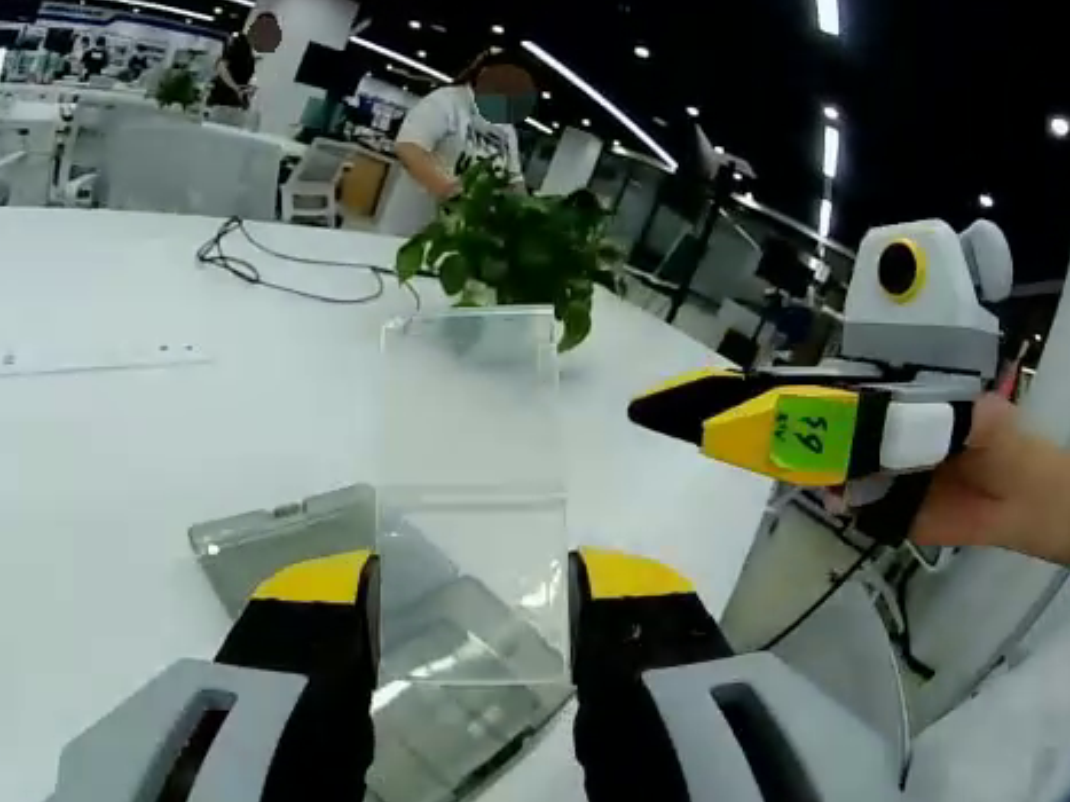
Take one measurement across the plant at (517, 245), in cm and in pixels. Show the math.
Real size ≈ 29.3 cm
Endpoints: (440, 212), (615, 288)
Size in pixels = √((615 − 440)² + (288 − 212)²) = 191 px
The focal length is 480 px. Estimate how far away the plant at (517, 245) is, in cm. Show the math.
Distance = focal length × real size / size in pixels = 480 × 29.3 / 191 = 73.6 cm
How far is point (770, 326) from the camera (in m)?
3.971
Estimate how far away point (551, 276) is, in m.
0.664
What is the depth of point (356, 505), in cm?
35.7
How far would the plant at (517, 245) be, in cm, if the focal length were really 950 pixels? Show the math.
Distance = focal length × real size / size in pixels = 950 × 29.3 / 191 = 145.7 cm
